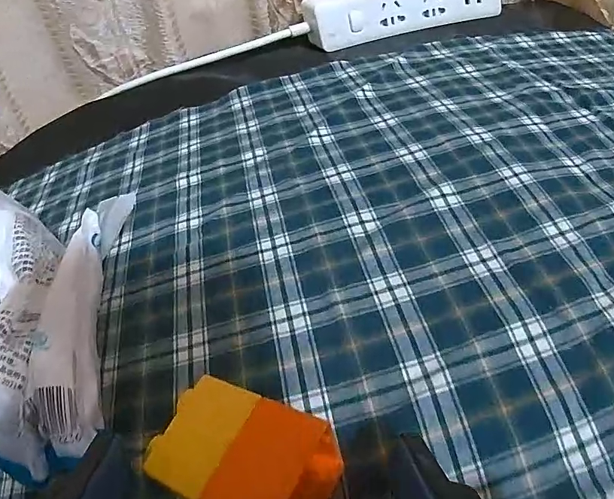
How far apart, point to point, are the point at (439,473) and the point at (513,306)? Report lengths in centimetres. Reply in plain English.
Straight-line distance, the point at (439,473) to the point at (513,306): 8 centimeters.
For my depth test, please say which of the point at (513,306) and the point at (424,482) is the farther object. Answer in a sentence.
Seen from the camera, of the point at (513,306) and the point at (424,482) the further one is the point at (513,306).
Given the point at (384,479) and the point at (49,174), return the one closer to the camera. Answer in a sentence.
Depth-wise, of the point at (384,479) and the point at (49,174), the nearer is the point at (384,479).
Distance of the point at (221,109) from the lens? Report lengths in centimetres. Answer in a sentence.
From where the picture was taken, the point at (221,109) is about 31 centimeters away.
